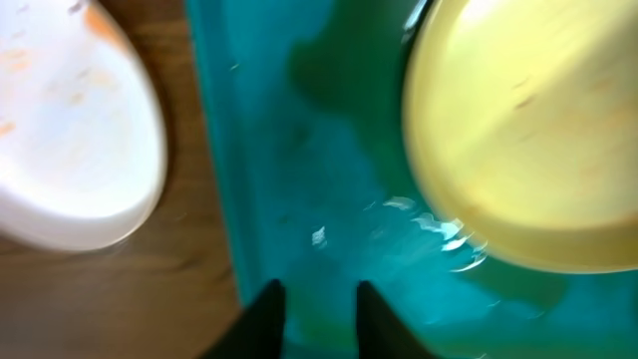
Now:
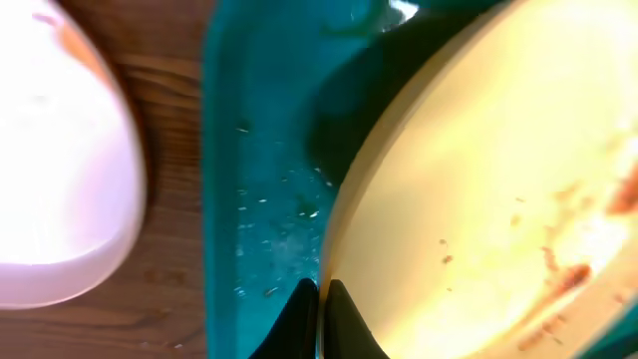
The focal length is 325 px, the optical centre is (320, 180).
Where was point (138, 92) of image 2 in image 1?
[151, 56]
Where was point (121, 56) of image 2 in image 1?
[136, 27]
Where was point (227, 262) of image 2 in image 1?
[244, 196]
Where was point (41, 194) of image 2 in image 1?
[97, 157]
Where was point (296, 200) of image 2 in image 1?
[290, 129]
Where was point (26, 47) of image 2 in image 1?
[69, 36]
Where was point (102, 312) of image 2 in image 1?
[156, 257]
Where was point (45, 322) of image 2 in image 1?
[117, 270]
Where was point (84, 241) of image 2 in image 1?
[132, 193]
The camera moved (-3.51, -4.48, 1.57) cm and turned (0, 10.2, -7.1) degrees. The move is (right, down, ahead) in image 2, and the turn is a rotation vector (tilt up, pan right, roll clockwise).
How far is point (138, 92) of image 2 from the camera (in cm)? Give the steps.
In image 1: (151, 56)
Lens distortion: small
Without the rotation = (151, 56) rotated by (0, -10.2, 7.1) degrees = (89, 16)
Disparity in y = 16 - 92 = -76 px
Pixels from centre = 16 - 180 = -164 px
Depth = (focal length · move down - pixels from centre · move ahead) / disparity = (325 · (-4.48) - (-164) · 1.57) / (-76) = (-1456 - (-257.48)) / (-76) = -1198.52 / (-76) = 15.8 cm
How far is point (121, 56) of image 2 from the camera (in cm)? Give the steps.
In image 1: (136, 27)
Lens distortion: small
Without the rotation = (136, 27) rotated by (0, -10.2, 7.1) degrees = (75, -20)
Disparity in y = -20 - 56 = -76 px
Pixels from centre = -20 - 180 = -200 px
Depth = (focal length · move down - pixels from centre · move ahead) / disparity = (325 · (-4.48) - (-200) · 1.57) / (-76) = (-1456 - (-314)) / (-76) = -1142 / (-76) = 15.0 cm
